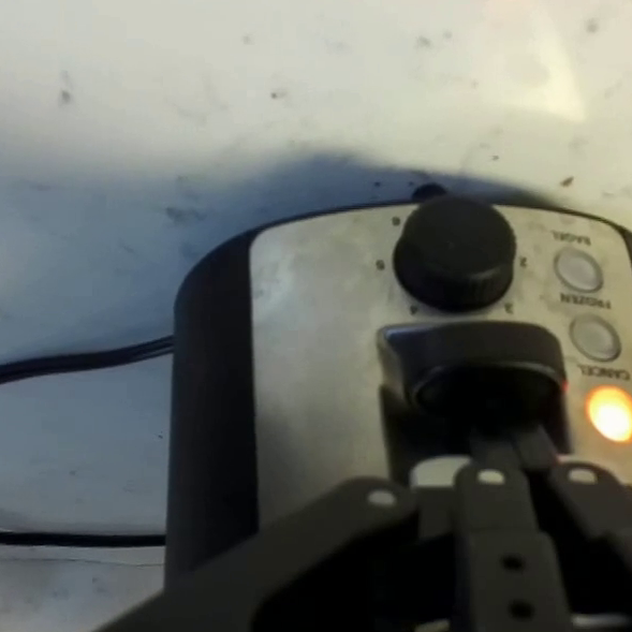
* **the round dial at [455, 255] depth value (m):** 0.181
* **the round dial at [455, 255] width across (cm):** 2.8
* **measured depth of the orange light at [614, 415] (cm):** 18.1
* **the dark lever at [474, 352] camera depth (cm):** 16.9
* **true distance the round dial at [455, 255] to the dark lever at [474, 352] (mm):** 26
